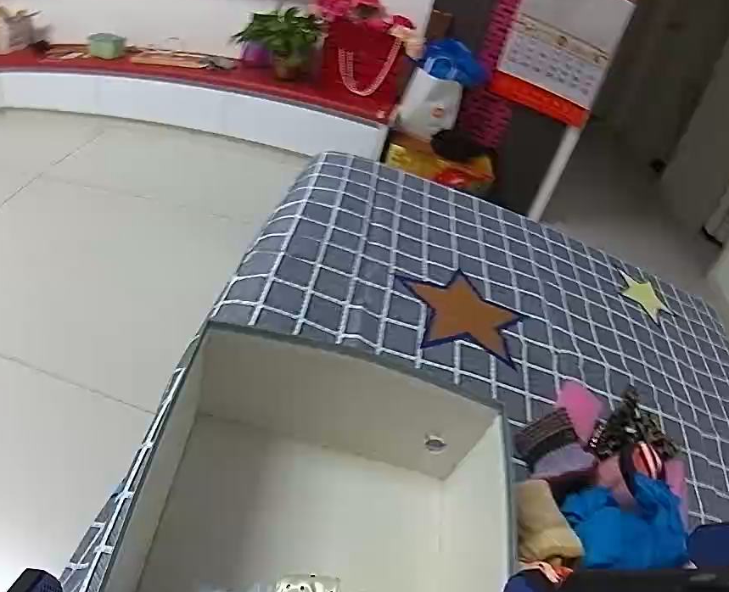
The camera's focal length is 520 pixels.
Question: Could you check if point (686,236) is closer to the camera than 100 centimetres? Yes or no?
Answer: No

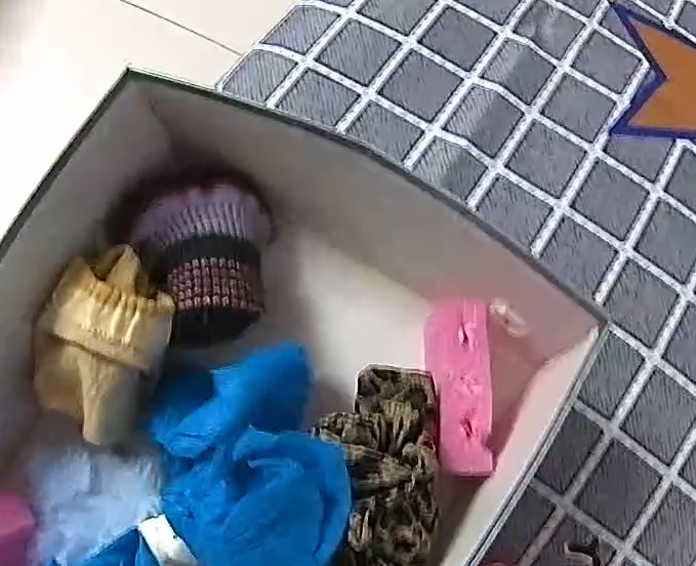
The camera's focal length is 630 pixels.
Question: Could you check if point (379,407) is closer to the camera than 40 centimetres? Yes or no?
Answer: Yes

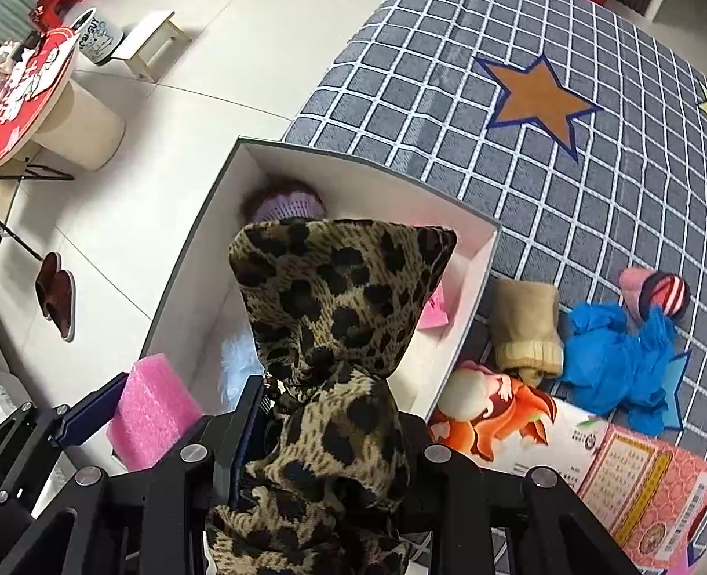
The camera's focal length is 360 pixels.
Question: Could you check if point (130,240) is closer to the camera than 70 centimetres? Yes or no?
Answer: No

